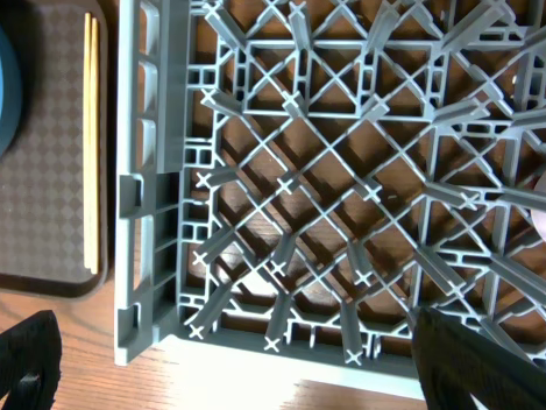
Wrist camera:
What's the camera's distance to pixel (76, 287)? Tell me briefly. -> Close to 373 millimeters.
How far is pixel (104, 235) from where the picture was taken? Tell me briefly. -> Estimated at 357 millimeters.
Looking at this photo, what's the depth of pixel (199, 129)? Tell me briefly. -> Somewhere near 329 millimeters.
Camera-to-pixel (381, 325) range? Tell me briefly. -> Approximately 332 millimeters.
the depth at pixel (491, 327)? Answer in a sentence. -> It's 301 millimeters away.
Under 700 millimeters from the camera, pixel (162, 230)? True or false? -> True
